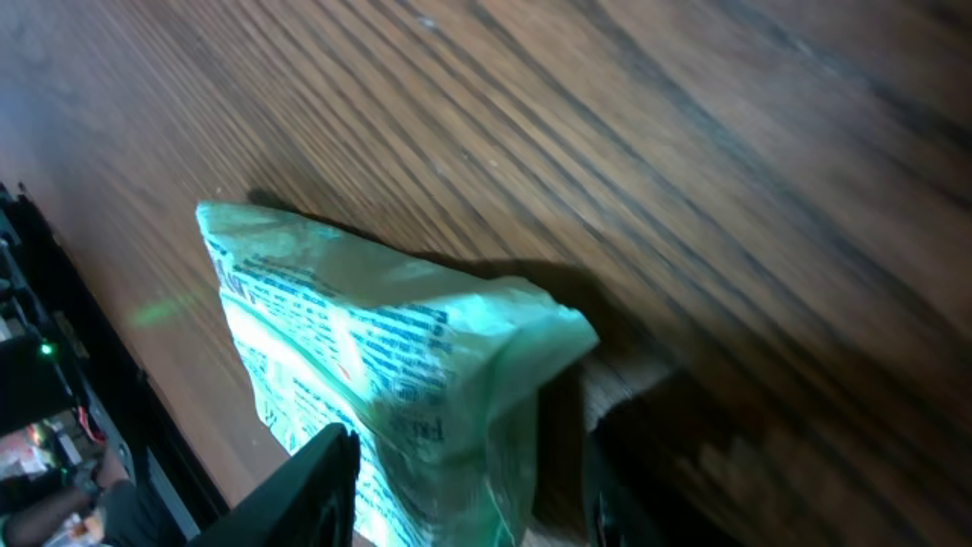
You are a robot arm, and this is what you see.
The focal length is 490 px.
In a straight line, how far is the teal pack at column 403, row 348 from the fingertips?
1.1 inches

